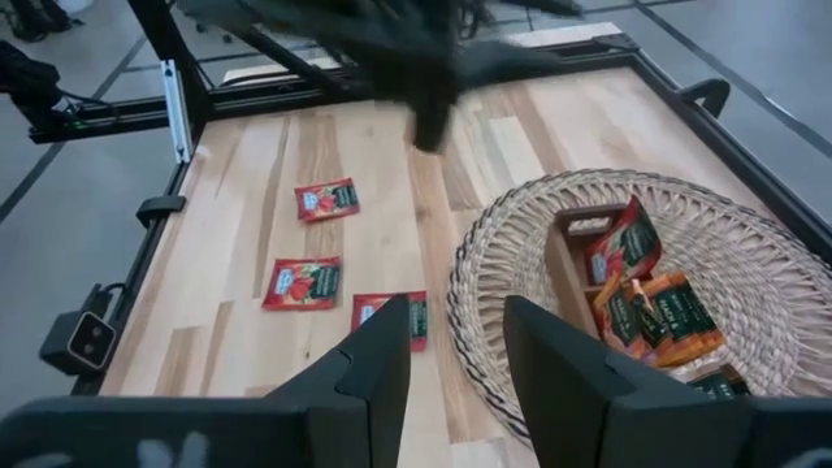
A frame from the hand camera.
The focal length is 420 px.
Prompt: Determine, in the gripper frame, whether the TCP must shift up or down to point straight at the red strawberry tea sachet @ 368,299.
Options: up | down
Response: down

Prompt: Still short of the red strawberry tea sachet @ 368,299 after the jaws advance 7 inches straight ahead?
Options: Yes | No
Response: Yes

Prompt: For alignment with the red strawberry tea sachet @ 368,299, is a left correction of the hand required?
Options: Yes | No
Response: Yes

